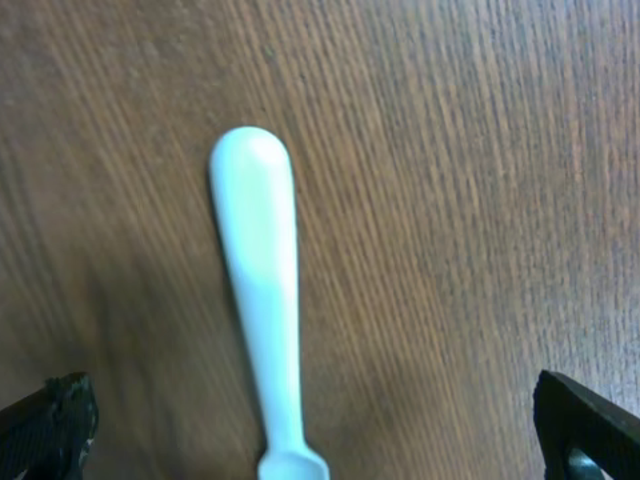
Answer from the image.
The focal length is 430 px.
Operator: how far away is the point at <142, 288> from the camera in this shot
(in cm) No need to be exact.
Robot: About 14 cm
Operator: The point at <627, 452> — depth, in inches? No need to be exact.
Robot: About 3 in
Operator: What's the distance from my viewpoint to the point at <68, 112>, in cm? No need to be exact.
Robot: About 12 cm
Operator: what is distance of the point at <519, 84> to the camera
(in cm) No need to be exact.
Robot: About 12 cm
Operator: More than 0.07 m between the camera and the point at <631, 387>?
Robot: Yep
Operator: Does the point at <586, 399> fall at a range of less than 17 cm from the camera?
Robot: Yep
